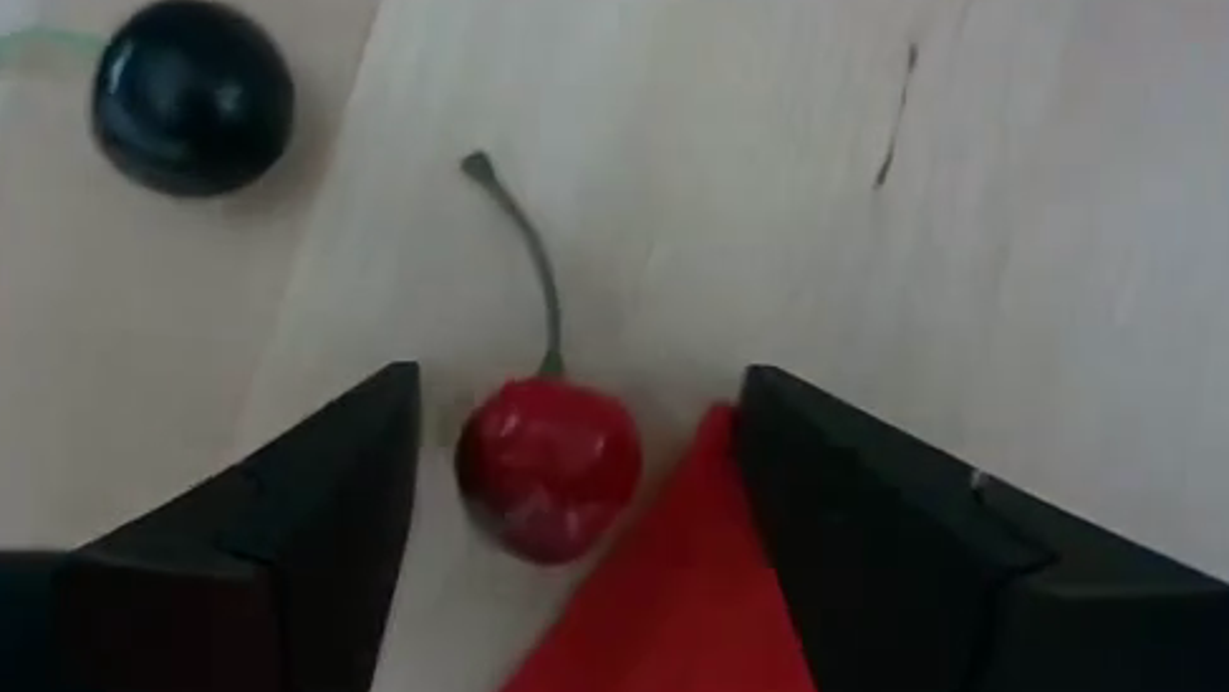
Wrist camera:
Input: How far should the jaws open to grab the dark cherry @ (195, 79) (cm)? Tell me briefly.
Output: The width across the dark cherry @ (195, 79) works out to 2.1 cm.
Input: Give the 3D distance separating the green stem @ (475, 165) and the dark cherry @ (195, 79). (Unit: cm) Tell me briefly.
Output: Measured in 3D, the distance from the green stem @ (475, 165) to the dark cherry @ (195, 79) is 3.6 cm.
